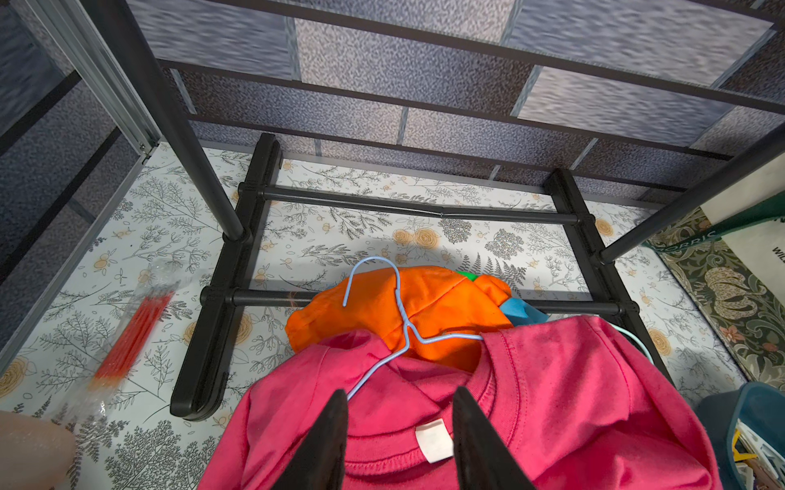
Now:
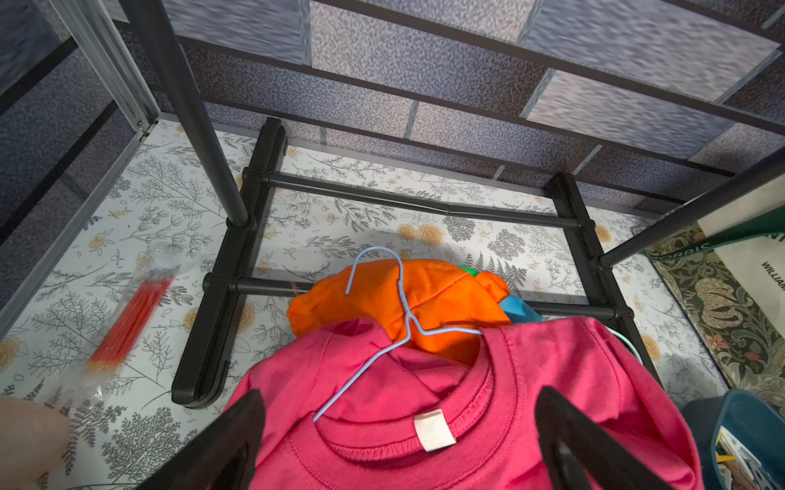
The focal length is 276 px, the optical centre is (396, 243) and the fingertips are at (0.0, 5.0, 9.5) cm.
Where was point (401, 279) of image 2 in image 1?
[399, 288]
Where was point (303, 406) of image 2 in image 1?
[302, 422]
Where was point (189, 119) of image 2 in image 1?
[178, 143]
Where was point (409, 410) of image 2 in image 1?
[410, 421]
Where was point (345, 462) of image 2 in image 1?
[348, 477]
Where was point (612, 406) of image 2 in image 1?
[621, 407]
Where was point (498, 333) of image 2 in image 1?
[499, 337]
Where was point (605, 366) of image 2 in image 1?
[611, 366]
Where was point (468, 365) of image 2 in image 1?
[469, 372]
